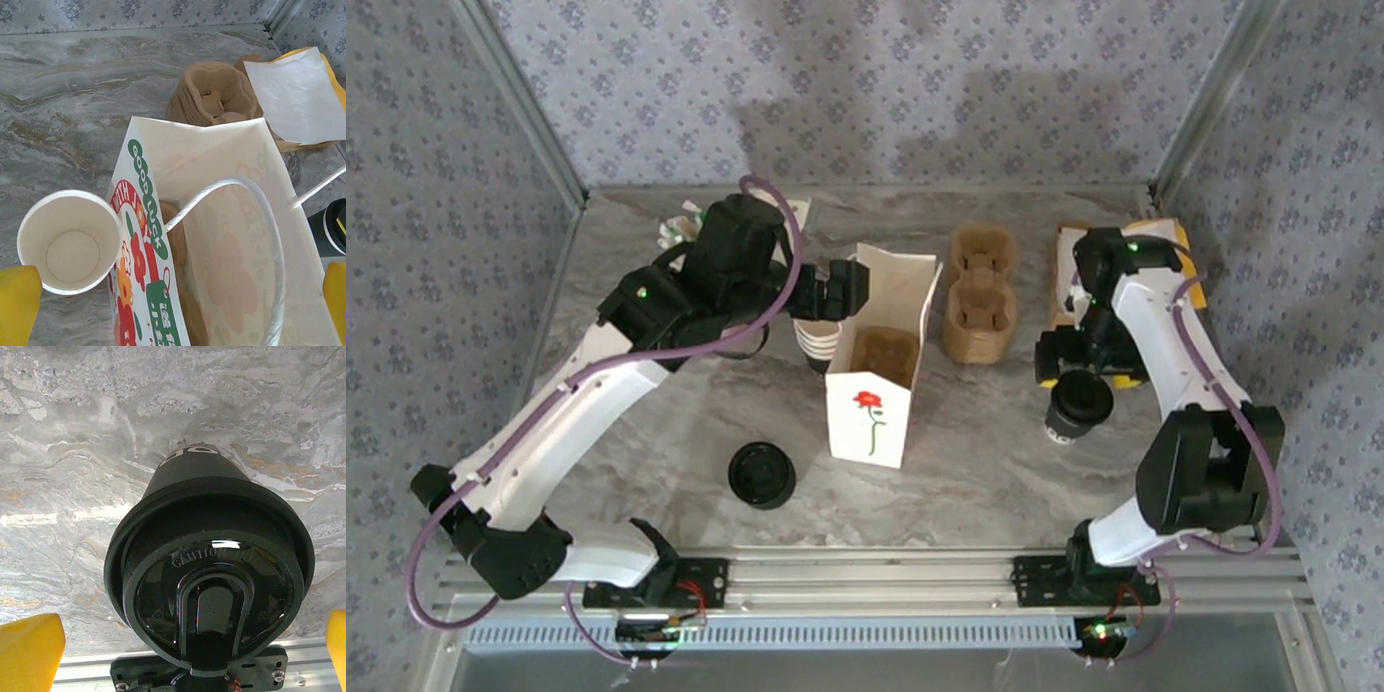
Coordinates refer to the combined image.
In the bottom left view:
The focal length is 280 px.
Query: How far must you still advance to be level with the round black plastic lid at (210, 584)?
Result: approx. 0.7cm
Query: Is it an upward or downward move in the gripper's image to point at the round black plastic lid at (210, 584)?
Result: up
